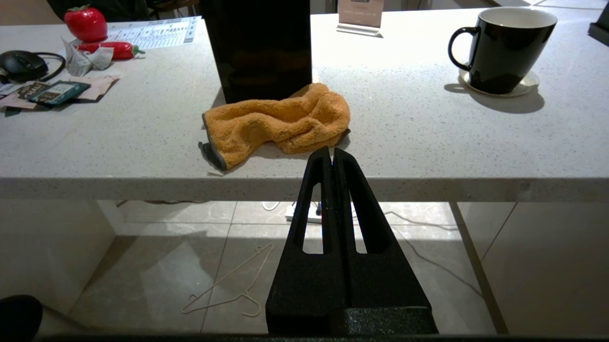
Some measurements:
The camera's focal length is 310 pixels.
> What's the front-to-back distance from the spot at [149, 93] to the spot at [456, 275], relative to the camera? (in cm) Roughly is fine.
Close to 62 cm.
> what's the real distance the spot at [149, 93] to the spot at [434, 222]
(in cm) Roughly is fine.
That's roughly 113 cm.
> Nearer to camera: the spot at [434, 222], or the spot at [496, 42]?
Should be the spot at [496, 42].
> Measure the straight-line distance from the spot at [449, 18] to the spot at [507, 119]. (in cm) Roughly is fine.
About 37 cm, straight-line.
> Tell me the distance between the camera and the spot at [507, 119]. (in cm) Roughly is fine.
About 39 cm from the camera.
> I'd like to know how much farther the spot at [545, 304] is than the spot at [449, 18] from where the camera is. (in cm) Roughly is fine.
15 cm more distance.
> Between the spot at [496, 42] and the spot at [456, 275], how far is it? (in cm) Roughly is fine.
Somewhere around 93 cm.
